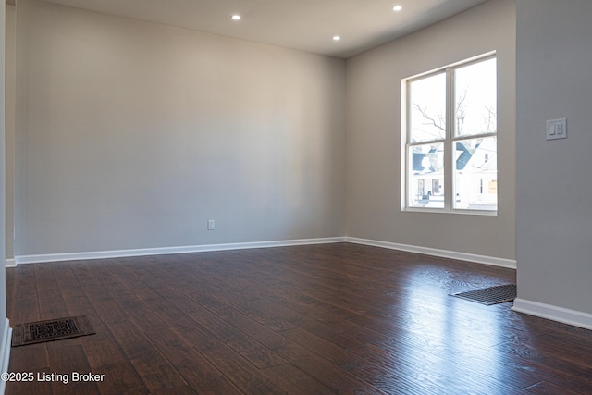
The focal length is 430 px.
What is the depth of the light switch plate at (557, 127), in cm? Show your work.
Opposite edges: (556, 119), (556, 139)
True size ≈ 12.3 cm
Size in the image = 139 - 119 = 20 px
Depth = focal length × true size / size in the image = 430 × 12.3 / 20 = 264.4 cm
